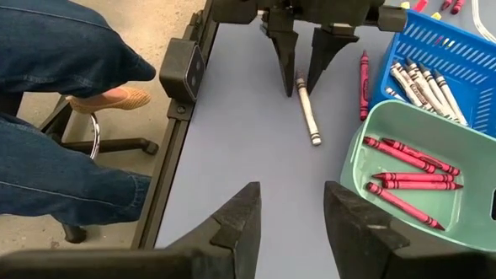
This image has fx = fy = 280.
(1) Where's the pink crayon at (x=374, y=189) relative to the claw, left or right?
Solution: Right.
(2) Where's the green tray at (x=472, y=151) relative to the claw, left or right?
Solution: Right.
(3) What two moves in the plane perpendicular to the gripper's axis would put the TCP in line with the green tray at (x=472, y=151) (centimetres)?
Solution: Right by 19.5 centimetres, then down by 4.1 centimetres.
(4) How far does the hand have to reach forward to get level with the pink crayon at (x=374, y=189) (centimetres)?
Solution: 15.5 centimetres.
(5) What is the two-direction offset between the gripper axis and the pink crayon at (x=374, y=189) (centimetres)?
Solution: Right by 9.7 centimetres, then down by 8.0 centimetres.
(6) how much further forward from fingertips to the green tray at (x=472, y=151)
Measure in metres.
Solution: 0.164 metres.
